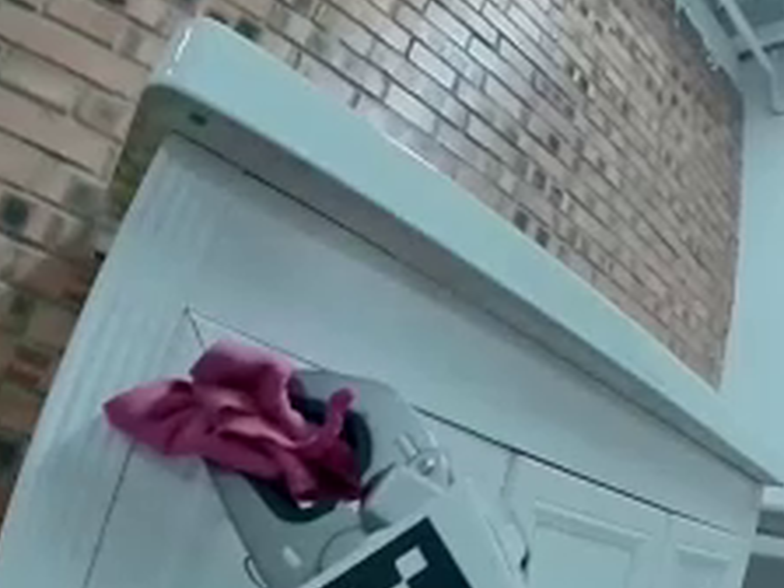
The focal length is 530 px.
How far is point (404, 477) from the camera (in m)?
0.21
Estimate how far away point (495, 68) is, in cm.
107.6
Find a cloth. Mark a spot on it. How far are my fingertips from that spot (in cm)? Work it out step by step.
Where the fingertips would meet: at (391, 571), depth ≈ 11.0 cm
Cloth: at (239, 418), depth ≈ 24.1 cm
Forward = object depth - fingertip depth = 24.1 - 11.0 = 13.1 cm
Right of the fingertips ≈ -6.2 cm
Down from the fingertips ≈ -1.1 cm
Total distance = sqrt(forward^2 + right^2 + down^2) = sqrt(13.1^2 + (-6.2)^2 + (-1.1)^2) = 14.5 cm
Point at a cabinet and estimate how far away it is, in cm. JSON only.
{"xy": [103, 442], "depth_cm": 25.8}
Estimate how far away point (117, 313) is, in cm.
26.4
